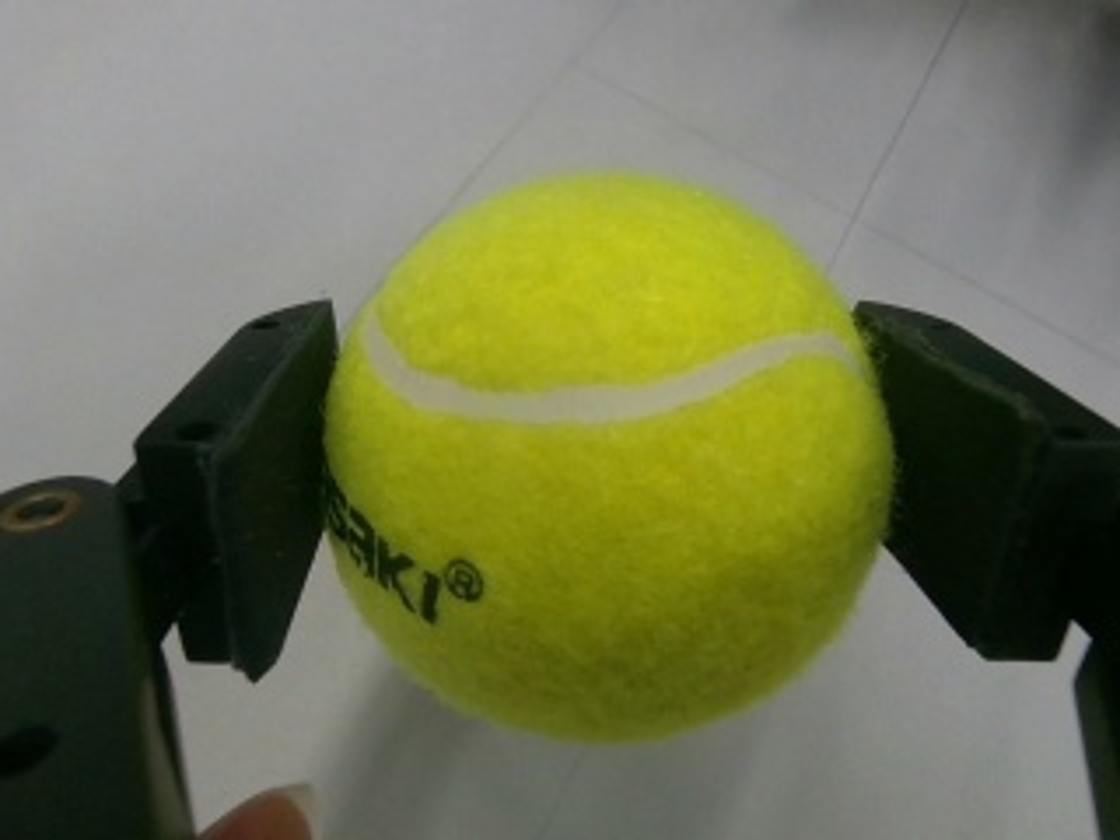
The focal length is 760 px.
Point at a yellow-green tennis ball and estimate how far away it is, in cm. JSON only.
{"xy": [610, 446], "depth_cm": 7.6}
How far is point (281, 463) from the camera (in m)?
0.089
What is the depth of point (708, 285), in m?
0.082
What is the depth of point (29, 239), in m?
0.174
